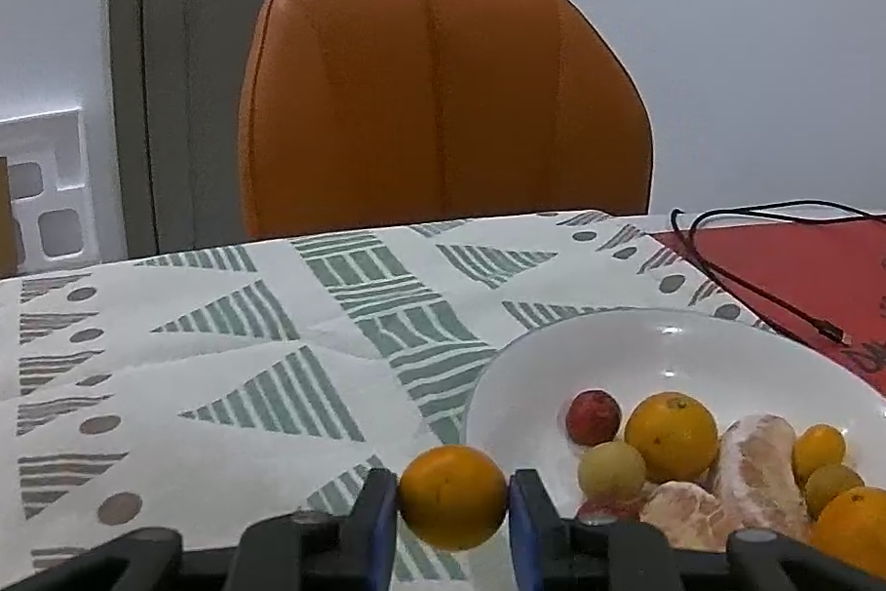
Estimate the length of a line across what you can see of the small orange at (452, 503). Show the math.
Physical size ≈ 2.1 cm
Opposite edges: (452, 445), (452, 550)
Size in the image = 550 - 445 = 105 px
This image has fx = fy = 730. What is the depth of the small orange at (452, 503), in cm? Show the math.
Depth = focal length × physical size / size in the image = 730 × 2.1 / 105 = 14.6 cm
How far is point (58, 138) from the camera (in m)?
1.358
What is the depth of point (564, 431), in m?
0.305
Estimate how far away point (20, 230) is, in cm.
138.9
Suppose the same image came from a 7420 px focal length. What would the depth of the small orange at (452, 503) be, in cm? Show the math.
Depth = focal length × physical size / size in the image = 7420 × 2.1 / 105 = 148.4 cm
